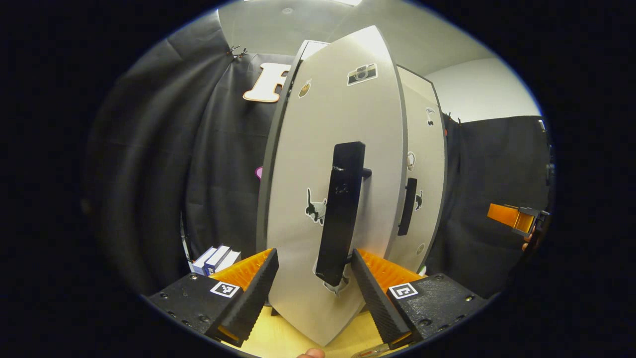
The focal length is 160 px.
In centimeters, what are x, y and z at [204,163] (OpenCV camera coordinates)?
(-46.1, -8.6, 52.9)

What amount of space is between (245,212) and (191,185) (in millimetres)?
270

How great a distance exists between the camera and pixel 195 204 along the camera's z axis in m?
0.506

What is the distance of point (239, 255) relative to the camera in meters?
0.458

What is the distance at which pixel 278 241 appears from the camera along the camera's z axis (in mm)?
261

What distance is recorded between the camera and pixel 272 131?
0.297m

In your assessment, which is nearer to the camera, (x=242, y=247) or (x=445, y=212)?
(x=242, y=247)

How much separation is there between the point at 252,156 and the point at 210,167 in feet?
0.632

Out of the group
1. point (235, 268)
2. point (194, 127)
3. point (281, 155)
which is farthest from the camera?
point (194, 127)

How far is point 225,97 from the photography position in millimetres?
554

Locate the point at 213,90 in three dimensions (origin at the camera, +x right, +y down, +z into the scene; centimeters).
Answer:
(-47.1, -47.4, 49.2)

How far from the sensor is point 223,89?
0.538m

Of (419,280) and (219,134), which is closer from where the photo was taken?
(419,280)

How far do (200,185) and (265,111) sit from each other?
1.469 ft

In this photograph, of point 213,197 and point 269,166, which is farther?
point 213,197

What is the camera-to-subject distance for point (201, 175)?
52.5 cm

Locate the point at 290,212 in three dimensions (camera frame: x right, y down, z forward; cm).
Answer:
(-4.1, 5.4, 24.1)

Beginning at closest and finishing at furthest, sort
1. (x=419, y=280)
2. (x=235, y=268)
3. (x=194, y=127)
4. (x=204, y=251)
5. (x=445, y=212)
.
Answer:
(x=419, y=280), (x=235, y=268), (x=194, y=127), (x=204, y=251), (x=445, y=212)

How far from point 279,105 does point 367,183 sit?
271mm

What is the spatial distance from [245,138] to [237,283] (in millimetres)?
646

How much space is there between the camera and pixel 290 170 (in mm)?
254

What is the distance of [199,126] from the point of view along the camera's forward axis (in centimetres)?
48.2

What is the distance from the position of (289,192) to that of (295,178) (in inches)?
1.09
